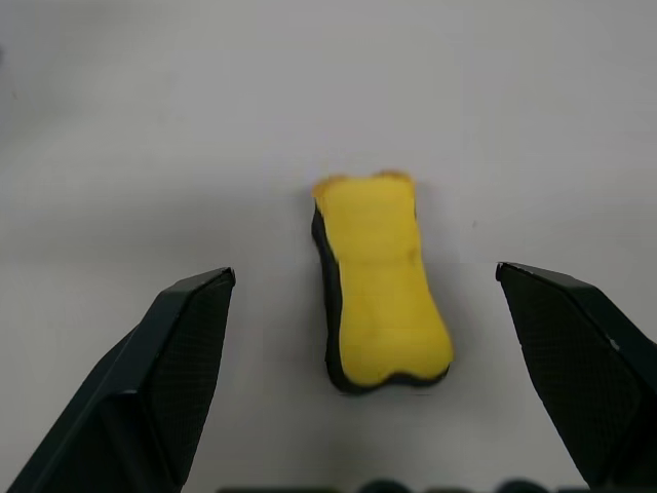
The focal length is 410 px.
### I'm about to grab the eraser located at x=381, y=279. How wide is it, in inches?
1.5 in

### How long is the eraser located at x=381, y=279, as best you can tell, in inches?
3.0 in

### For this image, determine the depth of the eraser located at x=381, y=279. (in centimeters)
13.8 cm

